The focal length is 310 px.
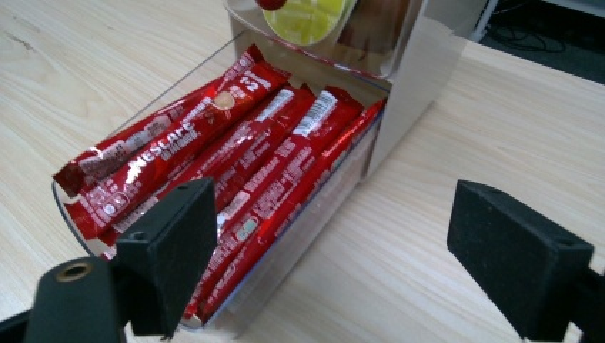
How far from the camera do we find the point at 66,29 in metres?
0.373

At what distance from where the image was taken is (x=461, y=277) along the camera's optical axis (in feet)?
0.666

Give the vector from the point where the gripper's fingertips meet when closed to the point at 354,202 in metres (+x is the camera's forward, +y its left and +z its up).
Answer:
(0.124, -0.031, -0.017)

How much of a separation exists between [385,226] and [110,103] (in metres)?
0.274

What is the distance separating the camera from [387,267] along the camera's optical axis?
8.10 inches

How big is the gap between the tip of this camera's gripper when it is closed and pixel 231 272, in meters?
0.060

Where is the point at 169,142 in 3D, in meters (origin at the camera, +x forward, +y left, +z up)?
(0.168, 0.072, 0.016)

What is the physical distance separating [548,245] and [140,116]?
201 mm

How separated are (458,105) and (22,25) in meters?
0.515

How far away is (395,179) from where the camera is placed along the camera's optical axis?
25.0 centimetres

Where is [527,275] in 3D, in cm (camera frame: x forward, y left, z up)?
(6.7, -4.9, -2.3)

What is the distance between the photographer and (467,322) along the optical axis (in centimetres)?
18.6

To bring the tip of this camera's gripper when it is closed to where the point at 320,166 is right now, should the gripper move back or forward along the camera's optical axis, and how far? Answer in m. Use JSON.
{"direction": "forward", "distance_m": 0.048}

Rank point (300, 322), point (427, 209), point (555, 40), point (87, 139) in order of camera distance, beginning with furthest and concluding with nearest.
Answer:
point (555, 40)
point (87, 139)
point (427, 209)
point (300, 322)

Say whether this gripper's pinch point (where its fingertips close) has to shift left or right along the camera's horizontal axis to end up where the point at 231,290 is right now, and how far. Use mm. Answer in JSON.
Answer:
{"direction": "left", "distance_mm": 39}

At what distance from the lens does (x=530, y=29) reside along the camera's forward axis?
1.787 meters

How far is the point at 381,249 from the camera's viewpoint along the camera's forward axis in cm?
21.4

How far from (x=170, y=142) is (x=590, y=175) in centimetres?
32.6

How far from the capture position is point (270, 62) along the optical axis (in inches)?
8.66

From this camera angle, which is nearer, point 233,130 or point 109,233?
point 109,233

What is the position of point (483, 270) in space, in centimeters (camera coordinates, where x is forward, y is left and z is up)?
(8.1, -4.7, -2.6)

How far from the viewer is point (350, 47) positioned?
0.521 feet

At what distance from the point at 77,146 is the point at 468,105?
0.363 meters

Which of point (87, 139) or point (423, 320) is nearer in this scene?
point (423, 320)

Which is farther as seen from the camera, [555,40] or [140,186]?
[555,40]

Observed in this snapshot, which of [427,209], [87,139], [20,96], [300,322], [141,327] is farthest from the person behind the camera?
[20,96]
